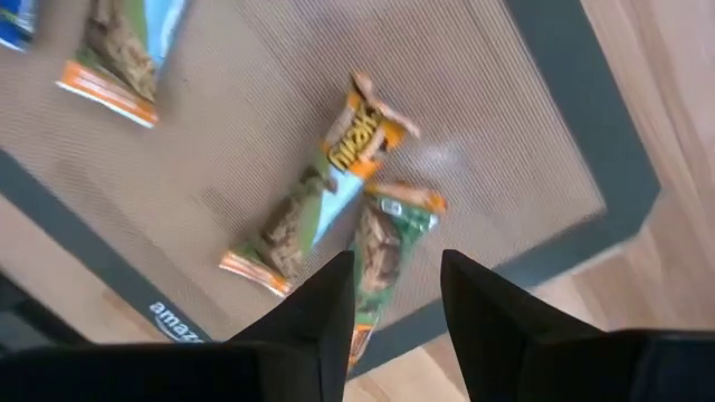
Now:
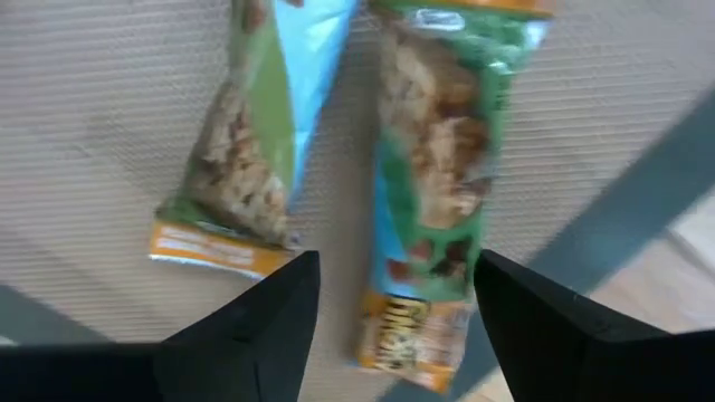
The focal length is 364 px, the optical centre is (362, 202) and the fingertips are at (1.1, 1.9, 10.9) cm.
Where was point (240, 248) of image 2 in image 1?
[266, 273]
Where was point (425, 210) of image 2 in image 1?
[363, 283]
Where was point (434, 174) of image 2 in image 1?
[370, 270]
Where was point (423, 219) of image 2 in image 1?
[362, 287]
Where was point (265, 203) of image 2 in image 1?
[290, 261]
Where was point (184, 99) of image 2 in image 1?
[256, 189]
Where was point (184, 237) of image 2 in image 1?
[240, 261]
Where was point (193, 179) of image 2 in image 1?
[259, 241]
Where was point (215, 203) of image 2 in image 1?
[265, 254]
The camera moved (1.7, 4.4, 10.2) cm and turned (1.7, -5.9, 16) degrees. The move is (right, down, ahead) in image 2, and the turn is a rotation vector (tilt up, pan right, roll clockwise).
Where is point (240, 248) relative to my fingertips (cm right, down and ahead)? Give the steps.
In image 1: (266, 273)
Lens distortion: small
Without the rotation = (266, 273) rotated by (-1.7, 5.9, -16) degrees = (328, 301)
Disparity in x = 328 - 240 = 88 px
Pixels from centre = 328 - 362 = -34 px
Depth = (focal length × move right - pixels from centre × move ahead) / disparity = (364 × 1.7 - (-34) × 10.2) / 88 = (618.8 - (-346.8)) / 88 = 965.6 / 88 = 11.0 cm
Right of the camera = (x - centre x) × depth / focal length = (240 - 362) × 11.0 / 364 = -3.7 cm
Down from the camera = (y - centre y) × depth / focal length = (248 - 202) × 11.0 / 364 = 1.4 cm
From the fingertips = (right, down, depth) - fingertips = (-3.7, 1.4, 11.0) - (1.1, 1.9, 10.9) = (-4.8, -0.5, 0.1) cm
Between the fingers? maybe
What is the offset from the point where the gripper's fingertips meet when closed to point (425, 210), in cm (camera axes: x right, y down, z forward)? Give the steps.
In image 1: (363, 283)
Lens distortion: small
Without the rotation = (363, 283) rotated by (-1.7, 5.9, -16) degrees = (425, 286)
Disparity in y = 286 - 210 = 76 px
Pixels from centre = 286 - 202 = 84 px
Depth = (focal length × move down - pixels from centre × move ahead) / disparity = (364 × 4.4 - 84 × 10.2) / 76 = (1601.6 - 856.8) / 76 = 744.8 / 76 = 9.8 cm
Right of the camera = (x - centre x) × depth / focal length = (425 - 362) × 9.8 / 364 = 1.7 cm
Down from the camera = (y - centre y) × depth / focal length = (210 - 202) × 9.8 / 364 = 0.2 cm
From the fingertips = (right, down, depth) - fingertips = (1.7, 0.2, 9.8) - (1.1, 1.9, 10.9) = (0.6, -1.7, -1.1) cm
Between the fingers? no
